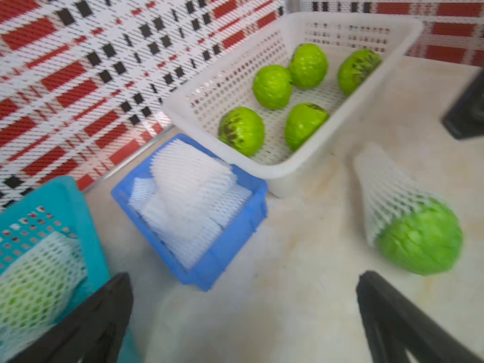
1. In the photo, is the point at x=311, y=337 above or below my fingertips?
The point at x=311, y=337 appears below the fingertips in the photo.
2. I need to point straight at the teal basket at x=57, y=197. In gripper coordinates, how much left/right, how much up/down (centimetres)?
Shift 24.7 cm to the left and 10.0 cm down.
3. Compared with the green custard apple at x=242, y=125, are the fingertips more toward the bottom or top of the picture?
The fingertips are nearer the bottom of the picture than the green custard apple at x=242, y=125.
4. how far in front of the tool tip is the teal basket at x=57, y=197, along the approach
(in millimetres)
The teal basket at x=57, y=197 is 187 mm ahead.
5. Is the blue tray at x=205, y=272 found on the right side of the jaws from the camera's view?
no
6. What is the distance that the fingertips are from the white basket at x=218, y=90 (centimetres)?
It's 37.4 cm.
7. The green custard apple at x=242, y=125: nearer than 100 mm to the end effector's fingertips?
no
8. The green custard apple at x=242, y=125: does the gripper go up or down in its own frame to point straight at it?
Move down.
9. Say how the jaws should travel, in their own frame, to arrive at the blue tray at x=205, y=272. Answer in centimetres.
The TCP reaches the blue tray at x=205, y=272 after a tool-frame translation of 4.1 cm to the left, 12.7 cm down and 10.3 cm forward.
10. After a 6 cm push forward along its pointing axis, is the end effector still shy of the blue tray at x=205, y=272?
yes
